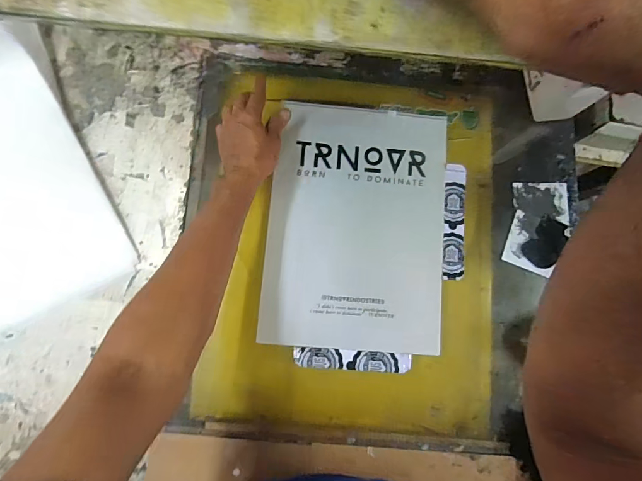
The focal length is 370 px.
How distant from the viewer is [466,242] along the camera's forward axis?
1.901 ft

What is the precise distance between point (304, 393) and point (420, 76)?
516 mm

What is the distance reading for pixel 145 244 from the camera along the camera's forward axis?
0.52 meters

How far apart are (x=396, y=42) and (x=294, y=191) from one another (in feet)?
1.36

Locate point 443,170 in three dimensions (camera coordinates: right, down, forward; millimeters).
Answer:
(180, -102, 550)

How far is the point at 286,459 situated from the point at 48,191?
0.50 metres

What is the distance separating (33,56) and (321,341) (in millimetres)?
534

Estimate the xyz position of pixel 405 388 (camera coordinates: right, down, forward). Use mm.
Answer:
(120, 212, 535)

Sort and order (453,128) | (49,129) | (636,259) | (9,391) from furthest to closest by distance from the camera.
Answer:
(453,128) > (49,129) > (9,391) > (636,259)

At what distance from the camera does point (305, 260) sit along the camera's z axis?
0.52 m

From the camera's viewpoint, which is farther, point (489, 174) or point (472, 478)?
point (489, 174)

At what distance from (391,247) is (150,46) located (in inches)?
18.14

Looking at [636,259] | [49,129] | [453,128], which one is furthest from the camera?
[453,128]

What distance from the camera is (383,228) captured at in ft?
1.77

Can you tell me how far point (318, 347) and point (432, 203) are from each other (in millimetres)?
262

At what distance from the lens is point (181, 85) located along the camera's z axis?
547 mm

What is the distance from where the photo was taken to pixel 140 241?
0.51m

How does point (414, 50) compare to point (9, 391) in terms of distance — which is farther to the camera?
point (9, 391)

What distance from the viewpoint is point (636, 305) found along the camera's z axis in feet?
0.53

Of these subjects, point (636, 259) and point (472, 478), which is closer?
point (636, 259)

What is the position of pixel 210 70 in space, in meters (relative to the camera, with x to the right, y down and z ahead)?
(-0.164, -0.251, 0.553)

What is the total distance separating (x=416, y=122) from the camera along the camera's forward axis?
0.56 m

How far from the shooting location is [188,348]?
1.113ft
